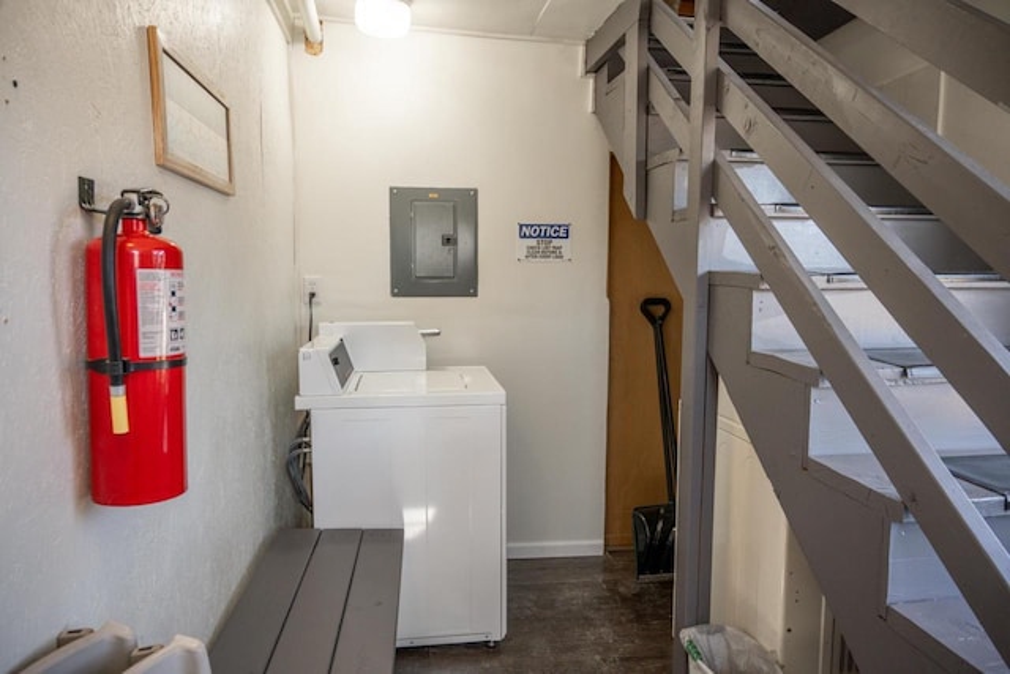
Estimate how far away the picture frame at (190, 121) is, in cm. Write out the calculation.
Opposite edges: (148, 26), (231, 196)
Physical span ≈ 42.9 cm
Span in pixels = √((231 - 148)² + (196 - 26)²) = 189 px
Focal length ≈ 570 px
Depth = focal length · physical span / span in pixels = 570 · 42.9 / 189 = 129.4 cm
